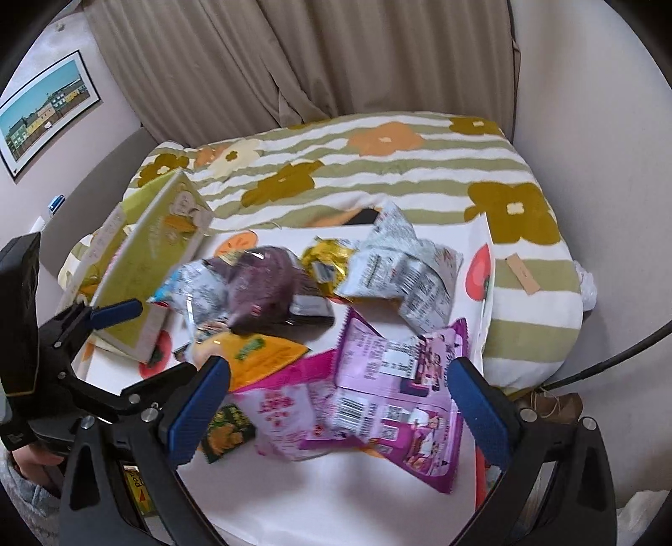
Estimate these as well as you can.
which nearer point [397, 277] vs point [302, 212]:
point [397, 277]
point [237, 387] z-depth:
18.0cm
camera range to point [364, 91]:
97.4cm
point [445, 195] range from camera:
60.0cm
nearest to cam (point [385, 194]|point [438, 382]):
point [438, 382]
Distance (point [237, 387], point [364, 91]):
130.2cm
